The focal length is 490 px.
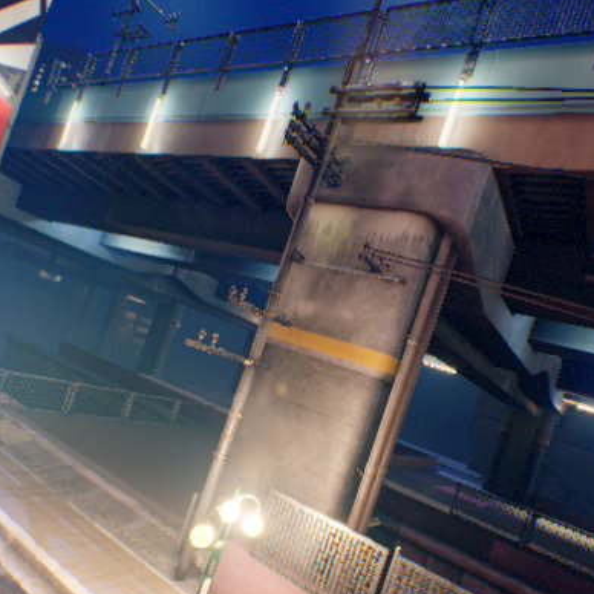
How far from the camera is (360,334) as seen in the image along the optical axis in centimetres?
972

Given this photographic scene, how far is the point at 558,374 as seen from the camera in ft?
85.8

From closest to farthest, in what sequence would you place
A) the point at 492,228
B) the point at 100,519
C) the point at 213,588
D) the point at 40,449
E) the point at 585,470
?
1. the point at 213,588
2. the point at 100,519
3. the point at 492,228
4. the point at 40,449
5. the point at 585,470

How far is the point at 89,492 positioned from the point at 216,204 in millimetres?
11391

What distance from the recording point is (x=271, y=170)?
49.7ft

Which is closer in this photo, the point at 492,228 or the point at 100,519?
the point at 100,519

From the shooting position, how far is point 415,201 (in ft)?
32.5

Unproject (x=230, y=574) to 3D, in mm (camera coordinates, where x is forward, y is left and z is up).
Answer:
(7978, 1167, -4839)

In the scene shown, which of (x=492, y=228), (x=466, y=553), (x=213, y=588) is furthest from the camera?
(x=466, y=553)

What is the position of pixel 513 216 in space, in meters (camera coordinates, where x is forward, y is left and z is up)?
(11.63, -4.96, 1.78)

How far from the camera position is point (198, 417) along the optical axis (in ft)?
76.5

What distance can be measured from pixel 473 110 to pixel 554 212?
3023 mm

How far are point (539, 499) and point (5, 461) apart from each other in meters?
34.4

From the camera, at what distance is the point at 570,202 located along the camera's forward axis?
35.4 feet

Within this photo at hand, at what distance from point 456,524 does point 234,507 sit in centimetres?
1242

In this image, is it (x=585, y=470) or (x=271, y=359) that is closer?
(x=271, y=359)

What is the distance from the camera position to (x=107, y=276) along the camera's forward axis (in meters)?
50.8

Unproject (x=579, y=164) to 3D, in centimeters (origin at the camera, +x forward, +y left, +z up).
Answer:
(933, -513, 234)

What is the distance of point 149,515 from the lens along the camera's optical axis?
33.1 ft

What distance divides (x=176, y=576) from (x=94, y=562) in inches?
56.6

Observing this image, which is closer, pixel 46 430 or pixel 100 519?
pixel 100 519

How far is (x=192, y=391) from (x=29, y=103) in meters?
20.7

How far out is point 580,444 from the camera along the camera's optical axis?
1657 inches
